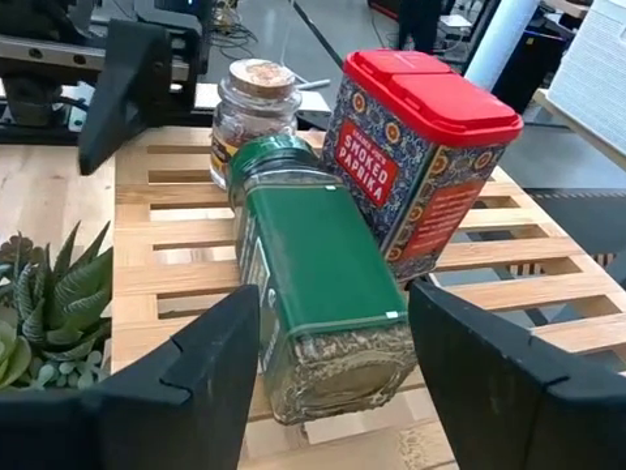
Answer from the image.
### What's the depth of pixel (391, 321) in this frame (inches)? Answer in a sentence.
From the viewpoint of this photo, pixel (391, 321) is 4.8 in away.

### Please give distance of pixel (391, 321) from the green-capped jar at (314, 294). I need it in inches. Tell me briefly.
Straight-line distance, pixel (391, 321) to the green-capped jar at (314, 294): 0.9 in.

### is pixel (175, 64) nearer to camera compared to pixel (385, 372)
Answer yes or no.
No.

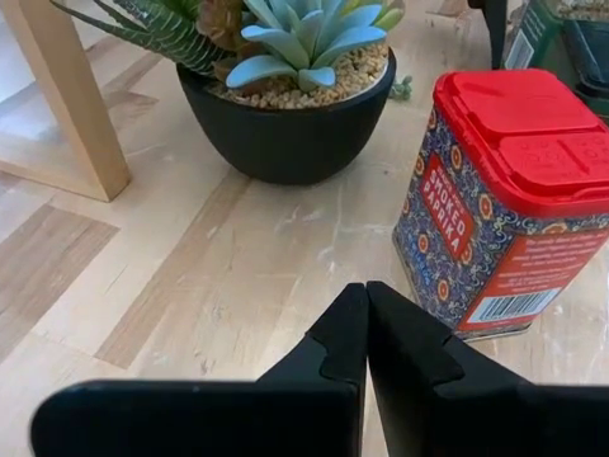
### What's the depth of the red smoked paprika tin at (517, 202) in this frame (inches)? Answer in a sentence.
From the viewpoint of this photo, the red smoked paprika tin at (517, 202) is 4.1 in away.

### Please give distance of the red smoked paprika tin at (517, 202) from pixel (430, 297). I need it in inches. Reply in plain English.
Straight-line distance, the red smoked paprika tin at (517, 202) to pixel (430, 297): 2.5 in.

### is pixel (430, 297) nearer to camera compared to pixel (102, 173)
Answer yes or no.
Yes.

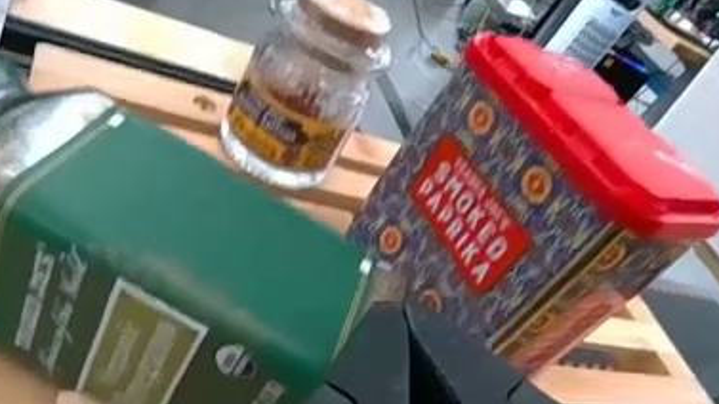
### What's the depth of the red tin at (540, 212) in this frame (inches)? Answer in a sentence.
From the viewpoint of this photo, the red tin at (540, 212) is 5.4 in away.

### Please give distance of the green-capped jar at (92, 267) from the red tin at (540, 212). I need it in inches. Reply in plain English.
Straight-line distance, the green-capped jar at (92, 267) to the red tin at (540, 212): 3.6 in.

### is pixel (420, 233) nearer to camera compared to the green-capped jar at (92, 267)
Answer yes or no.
No.

